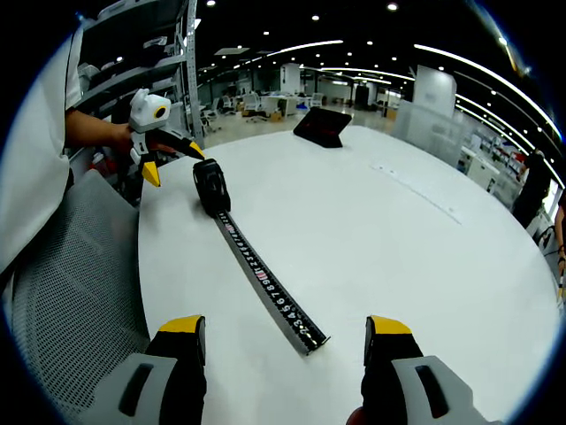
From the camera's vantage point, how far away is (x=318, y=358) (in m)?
0.14

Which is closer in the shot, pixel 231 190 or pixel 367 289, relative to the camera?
pixel 367 289

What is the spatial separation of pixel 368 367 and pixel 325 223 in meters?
0.23

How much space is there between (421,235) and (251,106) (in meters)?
5.14

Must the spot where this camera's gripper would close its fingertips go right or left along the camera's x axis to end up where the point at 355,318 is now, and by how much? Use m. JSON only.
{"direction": "right", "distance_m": 0.070}

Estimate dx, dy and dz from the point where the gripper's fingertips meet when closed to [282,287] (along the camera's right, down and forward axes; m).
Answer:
(-0.007, 0.005, 0.069)

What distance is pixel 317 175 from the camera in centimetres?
38.7

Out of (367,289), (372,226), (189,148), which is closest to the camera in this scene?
(367,289)

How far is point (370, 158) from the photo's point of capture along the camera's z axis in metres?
0.48

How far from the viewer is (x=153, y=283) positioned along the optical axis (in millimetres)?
196

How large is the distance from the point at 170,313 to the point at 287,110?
4.62 metres

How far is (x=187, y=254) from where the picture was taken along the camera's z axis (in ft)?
0.77

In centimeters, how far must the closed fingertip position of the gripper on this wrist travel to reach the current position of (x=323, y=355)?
7.3

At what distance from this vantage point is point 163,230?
270 mm

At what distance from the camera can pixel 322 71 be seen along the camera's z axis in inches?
176.92

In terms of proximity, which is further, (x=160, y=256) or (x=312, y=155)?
(x=312, y=155)

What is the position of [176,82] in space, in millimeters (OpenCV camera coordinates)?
(-915, -1199, 1032)

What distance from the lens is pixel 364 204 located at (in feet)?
1.03

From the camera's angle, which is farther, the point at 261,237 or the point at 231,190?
the point at 231,190

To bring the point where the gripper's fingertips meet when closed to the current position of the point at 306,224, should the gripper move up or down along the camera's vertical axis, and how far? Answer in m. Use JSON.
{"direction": "up", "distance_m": 0.063}

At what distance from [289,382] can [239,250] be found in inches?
6.60

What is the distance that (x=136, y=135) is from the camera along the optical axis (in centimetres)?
23.4

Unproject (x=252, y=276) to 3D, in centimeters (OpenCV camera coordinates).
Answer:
(-3.9, 6.1, 21.3)

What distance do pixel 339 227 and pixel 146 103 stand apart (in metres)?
0.40

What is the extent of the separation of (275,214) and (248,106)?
5.10 meters

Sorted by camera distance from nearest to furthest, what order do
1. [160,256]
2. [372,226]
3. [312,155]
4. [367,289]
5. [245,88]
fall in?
[367,289], [160,256], [372,226], [312,155], [245,88]

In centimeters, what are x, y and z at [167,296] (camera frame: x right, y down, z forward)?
(-14.5, 8.7, 18.7)
